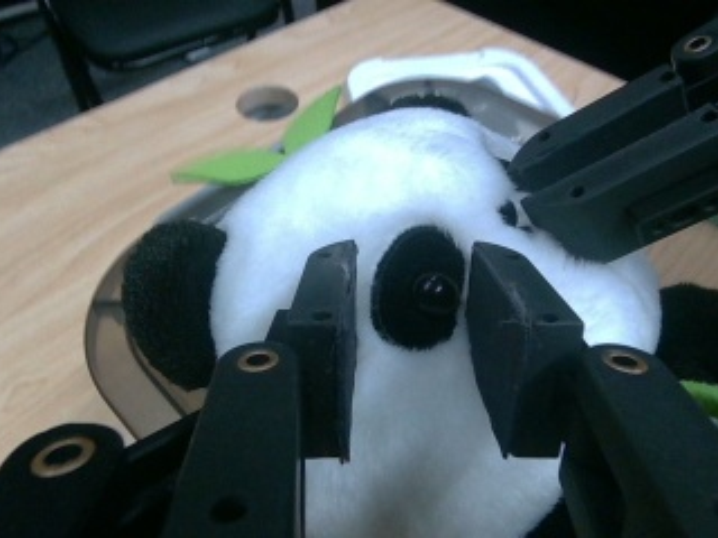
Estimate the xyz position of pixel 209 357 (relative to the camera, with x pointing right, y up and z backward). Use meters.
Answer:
(-0.034, -0.020, -0.111)

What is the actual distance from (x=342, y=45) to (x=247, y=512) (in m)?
0.468

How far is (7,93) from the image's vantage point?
1.459m

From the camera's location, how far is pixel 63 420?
0.761ft

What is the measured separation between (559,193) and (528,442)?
0.175ft

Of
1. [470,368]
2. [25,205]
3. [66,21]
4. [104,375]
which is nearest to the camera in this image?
[470,368]

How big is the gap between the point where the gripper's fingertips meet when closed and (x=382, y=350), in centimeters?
2.2

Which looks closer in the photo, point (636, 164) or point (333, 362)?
point (333, 362)

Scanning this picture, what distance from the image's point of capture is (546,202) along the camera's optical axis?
0.101m

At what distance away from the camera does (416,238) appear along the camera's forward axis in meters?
0.098

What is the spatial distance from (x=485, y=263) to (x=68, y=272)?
27.8cm

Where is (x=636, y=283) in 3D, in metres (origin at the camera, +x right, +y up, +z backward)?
(0.068, -0.004, -0.117)

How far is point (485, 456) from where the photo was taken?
0.287 feet

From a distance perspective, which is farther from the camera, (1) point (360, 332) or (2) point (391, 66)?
(2) point (391, 66)

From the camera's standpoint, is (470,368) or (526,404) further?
(470,368)

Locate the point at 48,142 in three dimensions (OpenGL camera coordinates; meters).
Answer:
(-0.227, 0.093, -0.357)

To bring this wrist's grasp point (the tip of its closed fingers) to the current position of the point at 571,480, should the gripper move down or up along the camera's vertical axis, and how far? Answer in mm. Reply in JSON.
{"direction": "down", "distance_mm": 22}

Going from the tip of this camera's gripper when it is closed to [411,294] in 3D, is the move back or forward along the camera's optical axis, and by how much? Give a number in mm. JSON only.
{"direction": "back", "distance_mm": 18}

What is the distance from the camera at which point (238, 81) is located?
1.347 feet

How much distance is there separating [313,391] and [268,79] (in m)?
0.394

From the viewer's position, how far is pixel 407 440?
89mm

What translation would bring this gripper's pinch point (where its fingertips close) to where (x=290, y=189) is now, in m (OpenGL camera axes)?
(-0.028, 0.026, -0.001)

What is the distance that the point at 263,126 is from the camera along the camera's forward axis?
1.226 ft

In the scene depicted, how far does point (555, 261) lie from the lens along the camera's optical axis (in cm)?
11.0

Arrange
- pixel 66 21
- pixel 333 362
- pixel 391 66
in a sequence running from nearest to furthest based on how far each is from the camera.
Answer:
1. pixel 333 362
2. pixel 391 66
3. pixel 66 21

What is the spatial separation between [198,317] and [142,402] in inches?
0.84

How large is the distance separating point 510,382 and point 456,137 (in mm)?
64
